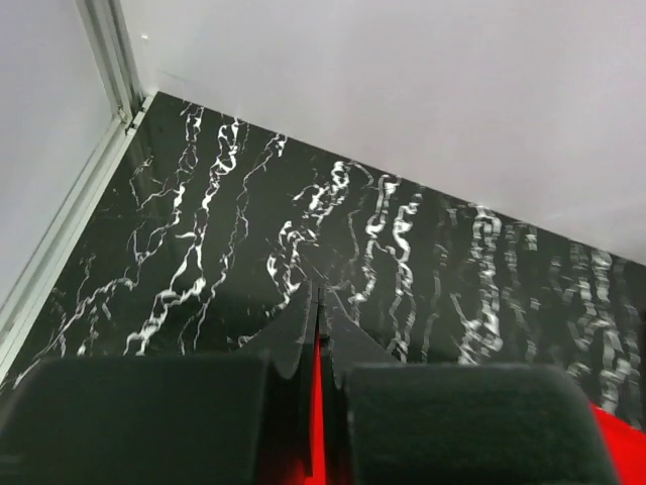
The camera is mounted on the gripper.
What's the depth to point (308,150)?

56.1 centimetres

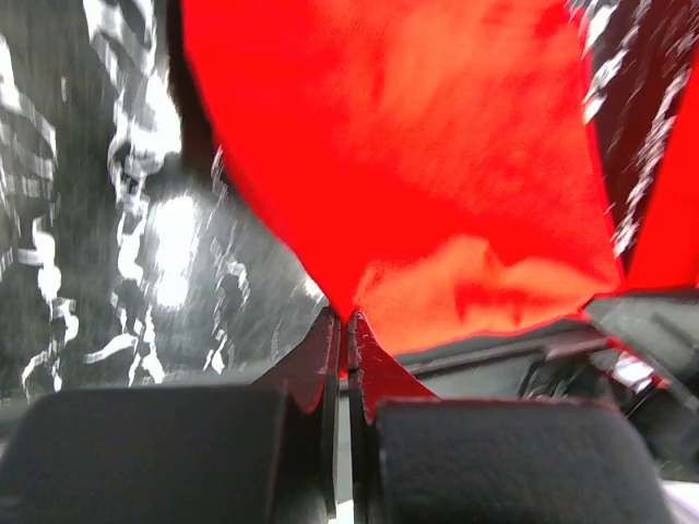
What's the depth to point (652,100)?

38.0 centimetres

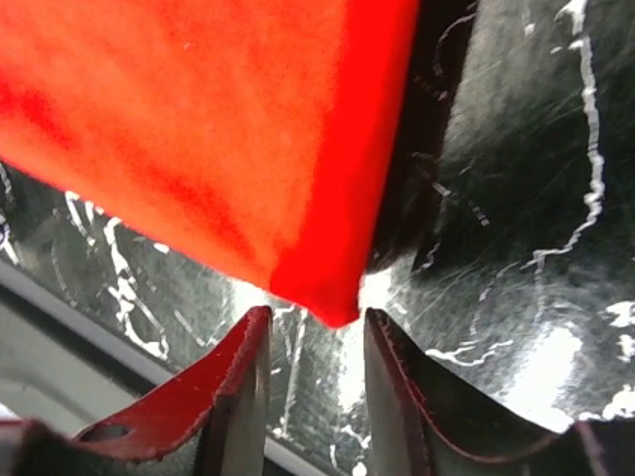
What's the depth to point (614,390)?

13.5 centimetres

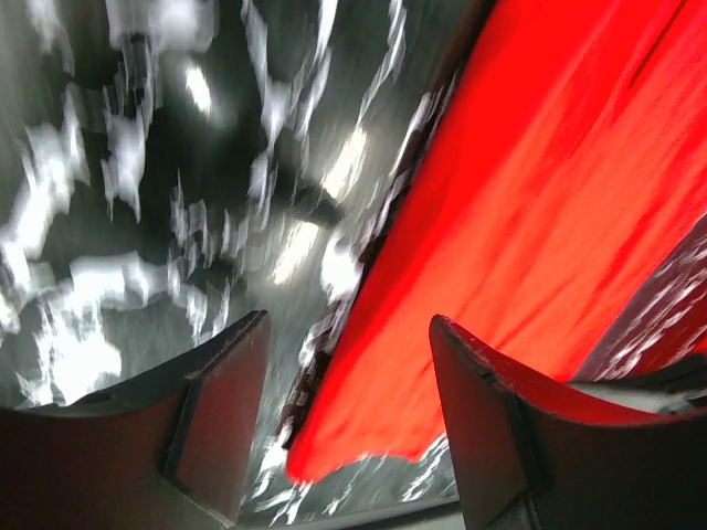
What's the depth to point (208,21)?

10.4 centimetres

